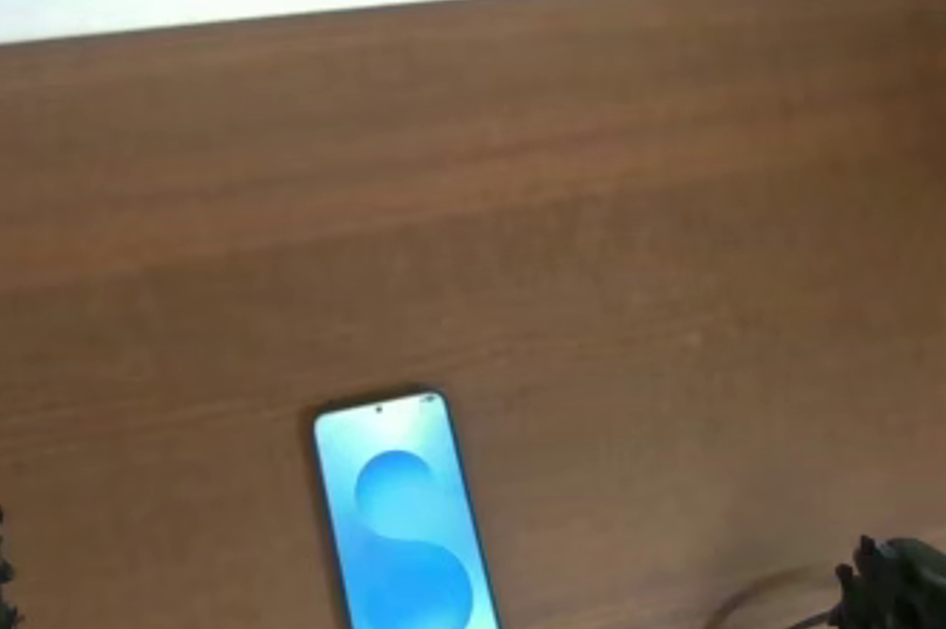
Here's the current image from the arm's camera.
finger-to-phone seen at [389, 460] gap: 40 cm.
